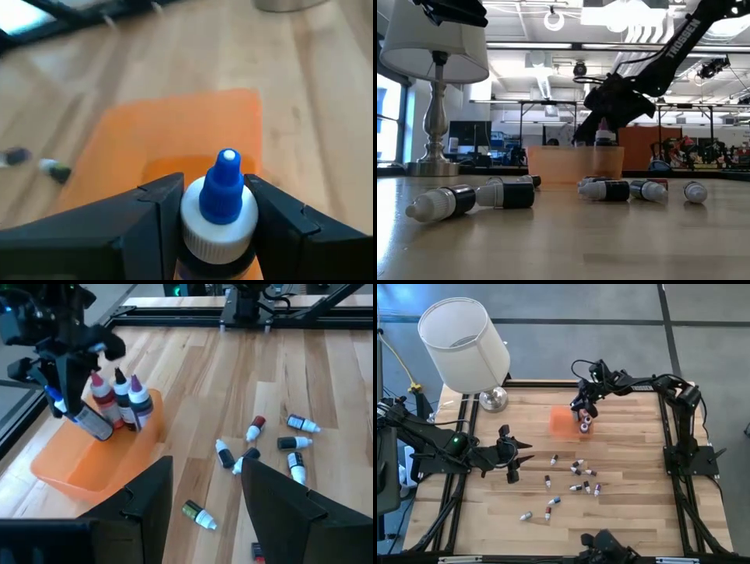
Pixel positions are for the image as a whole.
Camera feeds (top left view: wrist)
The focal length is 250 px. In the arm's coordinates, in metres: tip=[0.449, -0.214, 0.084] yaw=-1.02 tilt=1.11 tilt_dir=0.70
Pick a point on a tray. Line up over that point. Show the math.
Tray: pixel (165, 140)
Spot straight below the gripper: (244, 251)
Offset right in the picture ≈ -0.065 m
Offset up in the picture ≈ 0.116 m
Picture right, in the arm's axes = (cos(yaw), sin(yaw)) = (cos(-1.02), sin(-1.02)) = (0.523, -0.852)
Picture up, in the arm's axes = (-sin(yaw), cos(yaw)) = (0.852, 0.523)
Move = offset right × picture right + offset up × picture up = -0.065 × (0.523, -0.852) + 0.116 × (0.852, 0.523) = (0.065, 0.116) m
Goal = tip + move = (0.449, -0.214) + (0.065, 0.116) = (0.514, -0.098) m
Length of the move = √(0.065² + 0.116²) = 0.133 m
Lined up before moving (within 0.02 m)? 0.133 ≥ 0.02, so no
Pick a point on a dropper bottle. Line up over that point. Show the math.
Dropper bottle: pixel (223, 207)
Spot straight below the gripper: (244, 251)
Offset right in the picture ≈ 0.006 m, after correcting for the viewing angle (in raw pixels, the point is left of the landing spot)
Offset up in the picture ≈ -0.023 m, after correcting for the viewing angle (in raw pixels, the point is above the landing spot)
Picture right, in the arm's axes = (cos(yaw), sin(yaw)) = (cos(-1.02), sin(-1.02)) = (0.523, -0.852)
Picture up, in the arm's axes = (-sin(yaw), cos(yaw)) = (0.852, 0.523)
Move = offset right × picture right + offset up × picture up = 0.006 × (0.523, -0.852) + (-0.023) × (0.852, 0.523) = (-0.016, -0.017) m
Goal = tip + move = (0.449, -0.214) + (-0.016, -0.017) = (0.433, -0.231) m
Length of the move = √((-0.016)² + (-0.017)²) = 0.023 m
Lined up before moving (within 0.02 m)? 0.023 ≥ 0.02, so no
